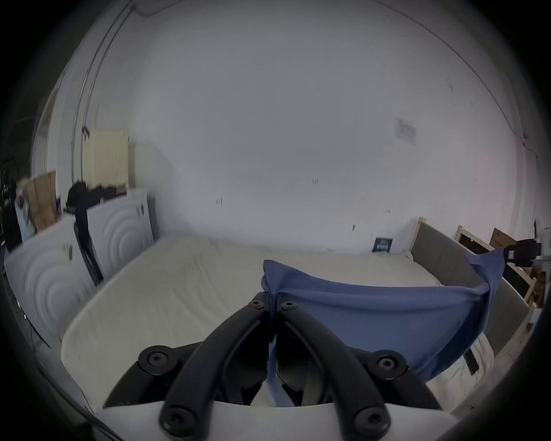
Query: Report the depth value at the spot at pixel (221,231).
Result: 46.2in
Query: Estimate how far from the lens the spot at pixel (225,130) is.
Result: 37.2in
Query: Where along the depth axis is the spot at pixel (322,150), counting from the camera?
Result: 37.6in
Query: How far away does the spot at pixel (352,257) sit from the point where this was shot?
Result: 40.5in
Query: distance from camera to the spot at pixel (305,87)?
Result: 32.0in
